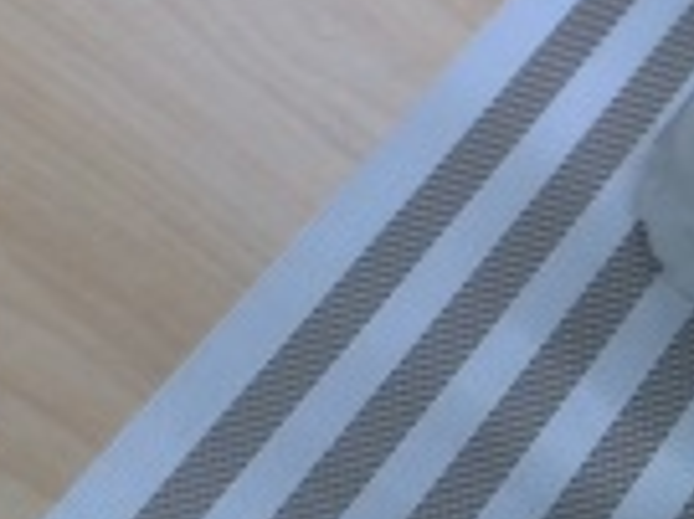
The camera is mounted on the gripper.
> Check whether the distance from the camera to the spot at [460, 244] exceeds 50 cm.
no
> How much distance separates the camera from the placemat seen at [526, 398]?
From the lens, the placemat seen at [526, 398] is about 26.1 cm away.
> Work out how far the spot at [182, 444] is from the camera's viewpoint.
The spot at [182, 444] is at a depth of 25.1 cm.
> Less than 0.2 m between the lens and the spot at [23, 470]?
no
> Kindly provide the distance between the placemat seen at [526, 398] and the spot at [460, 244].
Between the placemat seen at [526, 398] and the spot at [460, 244], the distance is 3.9 cm.
